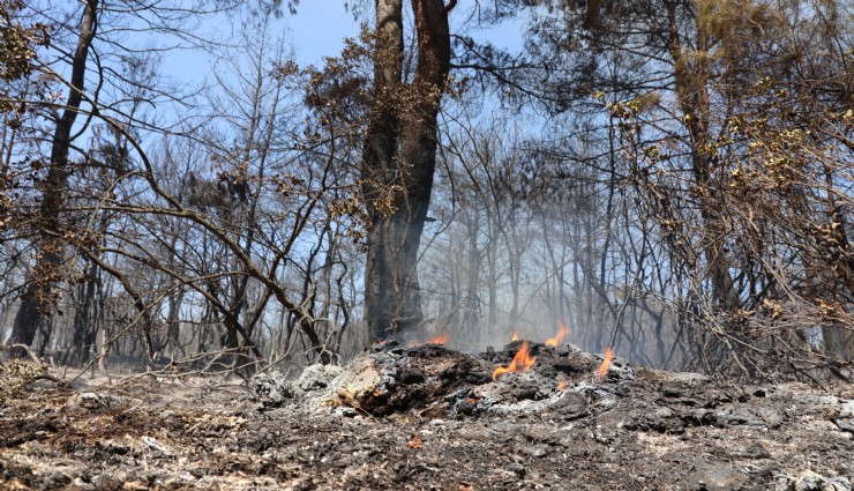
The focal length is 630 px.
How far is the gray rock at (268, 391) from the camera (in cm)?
486.3
